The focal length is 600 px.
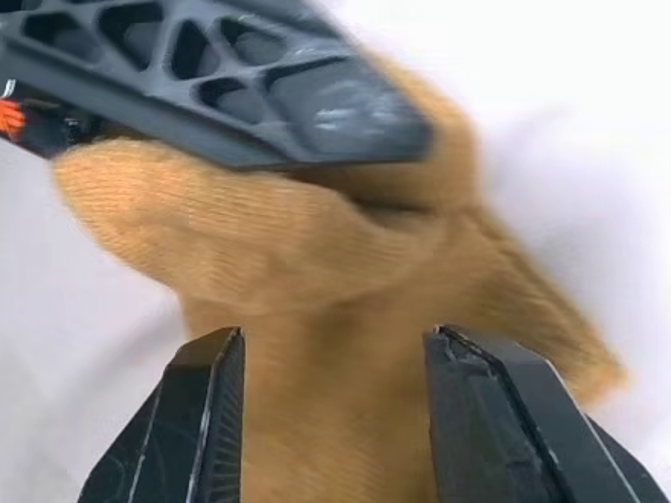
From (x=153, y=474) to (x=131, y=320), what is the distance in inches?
4.18

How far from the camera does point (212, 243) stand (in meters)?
0.101

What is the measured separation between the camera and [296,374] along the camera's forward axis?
0.433 ft

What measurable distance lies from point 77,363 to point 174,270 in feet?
0.228

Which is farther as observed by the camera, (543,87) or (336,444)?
(543,87)

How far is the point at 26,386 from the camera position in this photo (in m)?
0.156

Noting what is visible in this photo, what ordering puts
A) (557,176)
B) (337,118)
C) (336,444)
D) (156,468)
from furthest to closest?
(557,176)
(336,444)
(337,118)
(156,468)

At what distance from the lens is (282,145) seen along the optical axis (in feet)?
0.301

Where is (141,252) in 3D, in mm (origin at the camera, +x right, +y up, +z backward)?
(-35, 0, -105)

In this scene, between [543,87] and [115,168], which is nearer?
[115,168]

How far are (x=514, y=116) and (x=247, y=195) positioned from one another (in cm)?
10.5

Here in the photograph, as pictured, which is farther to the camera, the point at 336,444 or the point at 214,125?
the point at 336,444

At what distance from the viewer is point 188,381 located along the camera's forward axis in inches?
2.81

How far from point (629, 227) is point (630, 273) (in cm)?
1.3

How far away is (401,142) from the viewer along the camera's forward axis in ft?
0.304

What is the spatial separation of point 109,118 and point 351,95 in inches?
1.58

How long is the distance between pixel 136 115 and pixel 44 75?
1.9 centimetres

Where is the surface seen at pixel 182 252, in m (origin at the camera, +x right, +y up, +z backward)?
(-0.027, 0.000, -0.103)

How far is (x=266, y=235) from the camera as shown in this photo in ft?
0.324

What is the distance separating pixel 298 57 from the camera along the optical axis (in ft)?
0.307

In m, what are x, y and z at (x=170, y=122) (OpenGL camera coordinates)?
(-0.026, 0.020, -0.095)

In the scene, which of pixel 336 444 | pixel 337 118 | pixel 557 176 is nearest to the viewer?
pixel 337 118

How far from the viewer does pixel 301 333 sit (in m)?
0.133
